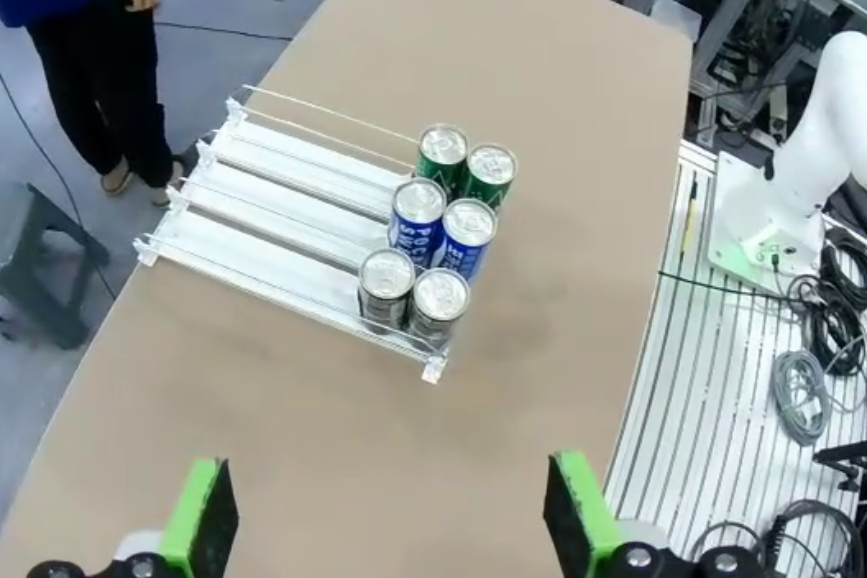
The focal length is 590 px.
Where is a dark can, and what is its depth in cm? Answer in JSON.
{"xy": [386, 270], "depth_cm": 55.0}
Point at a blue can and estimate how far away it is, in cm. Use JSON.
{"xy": [419, 202], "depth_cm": 56.1}
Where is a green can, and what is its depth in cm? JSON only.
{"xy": [490, 174], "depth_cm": 58.2}
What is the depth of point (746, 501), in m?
0.724
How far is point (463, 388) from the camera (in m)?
0.640
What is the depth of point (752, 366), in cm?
81.0
